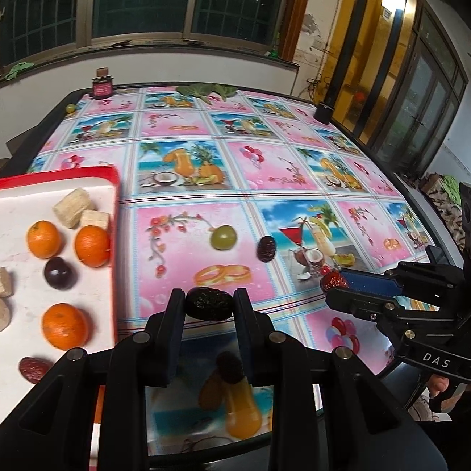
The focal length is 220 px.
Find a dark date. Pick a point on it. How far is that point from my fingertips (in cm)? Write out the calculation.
Where the fingertips would meet: at (207, 295), depth ~ 13.1 cm
Dark date: at (266, 247), depth ~ 21.5 cm
Forward = object depth - fingertip depth = 21.5 - 13.1 = 8.4 cm
Right of the fingertips ~ 5.7 cm
Down from the fingertips ~ -2.4 cm
Distance = sqrt(forward**2 + right**2 + down**2) = sqrt(8.4**2 + 5.7**2 + (-2.4)**2) = 10.4 cm
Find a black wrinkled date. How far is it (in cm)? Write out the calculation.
Location: (208, 304)
Opposite edges: (205, 321), (213, 288)
Span in pixels = sqrt((213 - 205)**2 + (321 - 288)**2) = 34 px
True span ~ 1.8 cm
Depth = focal length * true span / span in pixels = 220 * 1.8 / 34 = 11.6 cm
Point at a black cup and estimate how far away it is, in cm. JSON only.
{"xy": [324, 111], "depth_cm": 54.5}
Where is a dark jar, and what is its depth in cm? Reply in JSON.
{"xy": [103, 86], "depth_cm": 45.1}
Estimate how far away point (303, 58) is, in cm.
108.9
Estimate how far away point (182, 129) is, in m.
0.38
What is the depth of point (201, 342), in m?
0.17
